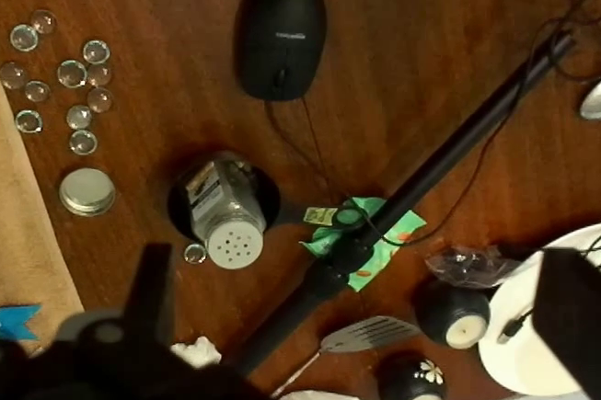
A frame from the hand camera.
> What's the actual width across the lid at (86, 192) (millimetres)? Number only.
46
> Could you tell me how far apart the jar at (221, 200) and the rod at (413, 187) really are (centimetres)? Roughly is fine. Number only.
17
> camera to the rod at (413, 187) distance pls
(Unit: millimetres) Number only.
559
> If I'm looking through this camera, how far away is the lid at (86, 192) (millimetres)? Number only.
550
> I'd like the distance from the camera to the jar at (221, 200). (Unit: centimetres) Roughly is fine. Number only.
49
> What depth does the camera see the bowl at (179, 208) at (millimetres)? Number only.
543
